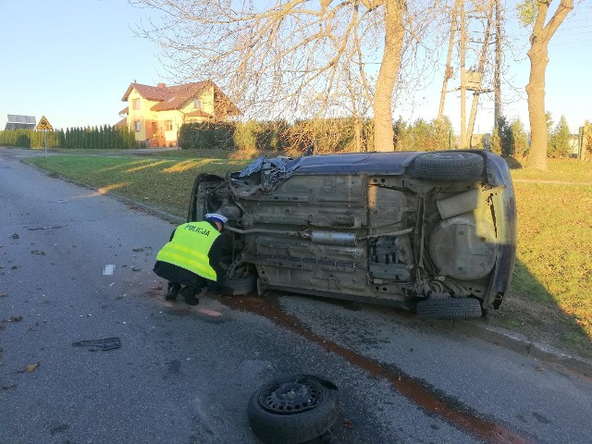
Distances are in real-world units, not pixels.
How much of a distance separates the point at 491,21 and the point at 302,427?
9457 millimetres

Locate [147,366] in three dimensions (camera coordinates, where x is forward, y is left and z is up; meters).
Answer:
(4.00, 1.22, -1.19)

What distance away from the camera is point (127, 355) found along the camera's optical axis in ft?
13.8

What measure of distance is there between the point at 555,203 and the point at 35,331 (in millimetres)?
8761

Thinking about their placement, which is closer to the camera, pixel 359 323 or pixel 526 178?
pixel 359 323

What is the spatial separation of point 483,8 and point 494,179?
6675 millimetres

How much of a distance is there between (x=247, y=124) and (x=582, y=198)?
6.99m

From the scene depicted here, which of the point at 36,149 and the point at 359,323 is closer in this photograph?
the point at 359,323

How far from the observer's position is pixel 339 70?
33.9 ft

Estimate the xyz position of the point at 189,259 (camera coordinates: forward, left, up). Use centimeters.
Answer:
(530, 116, -41)

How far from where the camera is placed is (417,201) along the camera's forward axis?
4.68 metres

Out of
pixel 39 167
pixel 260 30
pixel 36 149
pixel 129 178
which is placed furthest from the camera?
pixel 36 149

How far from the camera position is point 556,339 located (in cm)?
450

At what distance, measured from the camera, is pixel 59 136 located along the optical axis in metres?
53.5

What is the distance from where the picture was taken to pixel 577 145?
21.9m

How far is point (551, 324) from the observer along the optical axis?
483 cm

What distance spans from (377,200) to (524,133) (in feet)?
68.7

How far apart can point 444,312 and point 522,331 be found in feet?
2.64

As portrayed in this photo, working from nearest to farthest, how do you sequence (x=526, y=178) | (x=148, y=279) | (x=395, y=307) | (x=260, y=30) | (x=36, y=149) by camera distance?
(x=395, y=307) → (x=148, y=279) → (x=260, y=30) → (x=526, y=178) → (x=36, y=149)

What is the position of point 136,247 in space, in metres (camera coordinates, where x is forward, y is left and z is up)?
(8.13, 2.66, -0.42)

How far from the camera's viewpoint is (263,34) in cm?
1002

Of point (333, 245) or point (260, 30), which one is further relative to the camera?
point (260, 30)

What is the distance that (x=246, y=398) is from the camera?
3.55 metres
